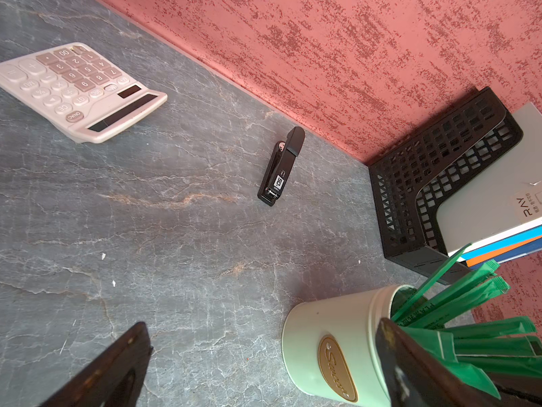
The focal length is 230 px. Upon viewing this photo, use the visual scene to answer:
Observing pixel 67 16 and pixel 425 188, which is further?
pixel 425 188

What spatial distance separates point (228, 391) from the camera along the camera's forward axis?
0.250 m

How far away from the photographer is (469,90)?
0.494m

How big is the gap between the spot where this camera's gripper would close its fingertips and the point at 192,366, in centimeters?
19.9

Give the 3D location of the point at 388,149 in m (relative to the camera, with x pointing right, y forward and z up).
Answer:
(0.321, 0.639, 0.139)

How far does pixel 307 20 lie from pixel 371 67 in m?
0.157

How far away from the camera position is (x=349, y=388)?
219 millimetres

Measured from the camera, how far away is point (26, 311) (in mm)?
187

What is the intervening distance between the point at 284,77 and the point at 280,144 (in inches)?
5.79

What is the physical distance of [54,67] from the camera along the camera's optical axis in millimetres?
260

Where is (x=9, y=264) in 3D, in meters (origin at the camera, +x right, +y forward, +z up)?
(-0.230, 0.191, -0.050)

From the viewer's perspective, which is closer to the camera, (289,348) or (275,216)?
(289,348)

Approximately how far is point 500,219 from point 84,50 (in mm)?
717

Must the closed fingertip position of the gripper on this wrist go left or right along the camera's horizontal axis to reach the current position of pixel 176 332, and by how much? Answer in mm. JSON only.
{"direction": "left", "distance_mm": 98}

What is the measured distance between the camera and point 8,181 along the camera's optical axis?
21.2cm

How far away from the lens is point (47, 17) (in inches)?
11.79

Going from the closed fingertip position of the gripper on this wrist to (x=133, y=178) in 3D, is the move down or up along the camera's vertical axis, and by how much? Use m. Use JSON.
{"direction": "up", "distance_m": 0.079}

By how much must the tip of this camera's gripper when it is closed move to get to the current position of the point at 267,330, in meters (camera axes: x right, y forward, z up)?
(-0.002, 0.207, -0.106)

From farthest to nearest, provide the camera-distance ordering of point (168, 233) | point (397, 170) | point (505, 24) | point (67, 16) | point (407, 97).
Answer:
point (397, 170) > point (407, 97) > point (505, 24) > point (67, 16) > point (168, 233)

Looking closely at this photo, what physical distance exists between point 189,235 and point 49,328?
14.8 centimetres

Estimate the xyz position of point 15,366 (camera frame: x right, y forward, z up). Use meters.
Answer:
(-0.202, 0.172, -0.121)

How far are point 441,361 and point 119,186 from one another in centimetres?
34.7

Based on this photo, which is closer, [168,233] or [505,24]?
[168,233]

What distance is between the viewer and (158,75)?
36.8cm

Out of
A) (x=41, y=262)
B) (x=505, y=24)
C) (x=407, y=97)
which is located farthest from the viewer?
(x=407, y=97)

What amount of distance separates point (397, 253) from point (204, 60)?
1.824 feet

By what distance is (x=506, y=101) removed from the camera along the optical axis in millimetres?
515
